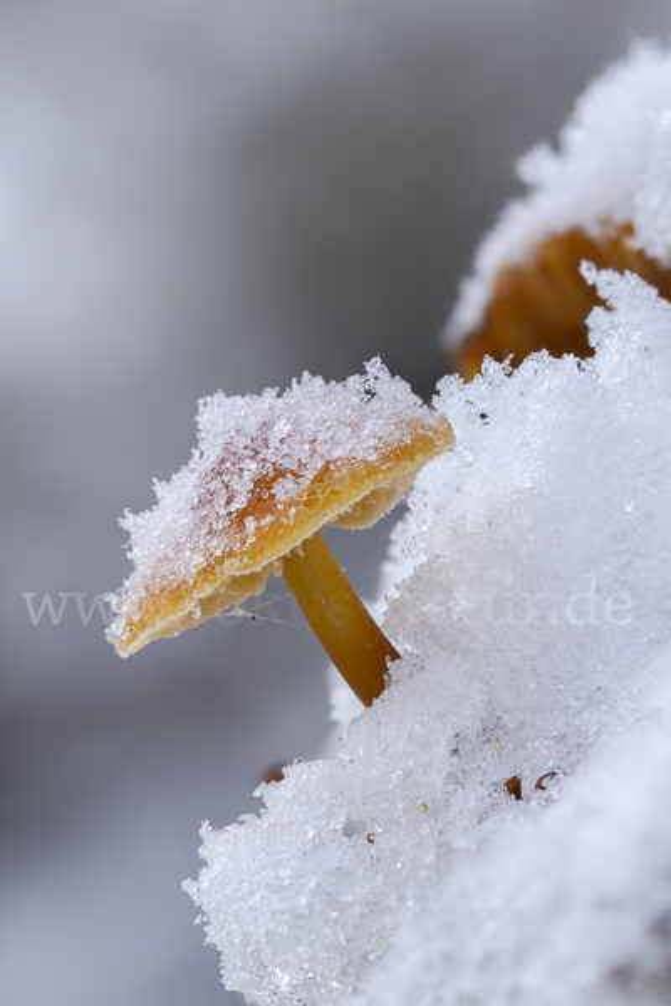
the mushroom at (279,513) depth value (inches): 2.4
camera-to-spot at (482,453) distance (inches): 2.9
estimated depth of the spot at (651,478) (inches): 2.5
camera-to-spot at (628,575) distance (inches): 2.5
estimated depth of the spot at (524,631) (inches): 2.5
